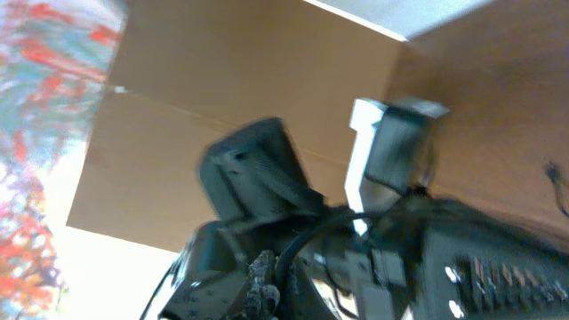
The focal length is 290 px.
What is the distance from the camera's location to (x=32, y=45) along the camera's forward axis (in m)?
1.975

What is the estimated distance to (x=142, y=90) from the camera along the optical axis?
77.6cm

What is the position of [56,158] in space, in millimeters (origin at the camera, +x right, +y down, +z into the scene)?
(-1660, -7, 2102)

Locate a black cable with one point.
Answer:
[295, 244]

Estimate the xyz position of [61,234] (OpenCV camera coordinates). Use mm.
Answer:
(-1684, 571, 2184)

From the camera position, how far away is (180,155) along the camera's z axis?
82.0 cm

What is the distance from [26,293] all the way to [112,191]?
7.408 feet

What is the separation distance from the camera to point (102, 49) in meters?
2.042

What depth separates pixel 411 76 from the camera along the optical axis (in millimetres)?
782

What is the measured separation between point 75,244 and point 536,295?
2.762m

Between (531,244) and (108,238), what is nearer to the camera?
(531,244)

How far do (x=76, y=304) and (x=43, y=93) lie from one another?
1647mm

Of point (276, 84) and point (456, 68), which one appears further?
point (276, 84)

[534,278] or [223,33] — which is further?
[223,33]

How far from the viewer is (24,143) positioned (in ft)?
6.753

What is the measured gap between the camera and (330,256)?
0.186m

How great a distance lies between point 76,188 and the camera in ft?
2.601

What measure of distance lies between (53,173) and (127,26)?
1.929 metres
